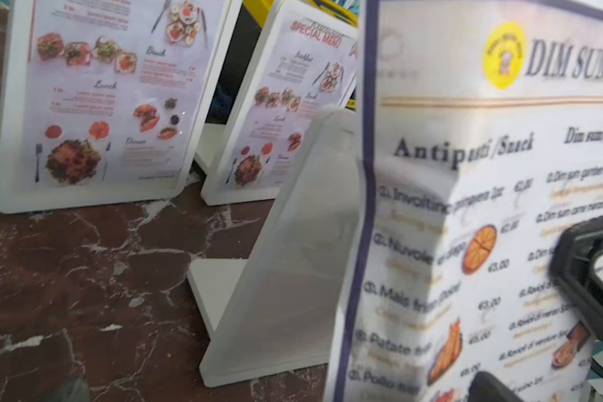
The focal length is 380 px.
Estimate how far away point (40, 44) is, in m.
0.253
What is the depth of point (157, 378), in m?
0.280
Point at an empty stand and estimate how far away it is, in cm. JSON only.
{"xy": [284, 258], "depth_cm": 26.2}
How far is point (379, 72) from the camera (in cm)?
8.6
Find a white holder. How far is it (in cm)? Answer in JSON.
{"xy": [17, 70], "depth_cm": 25.2}
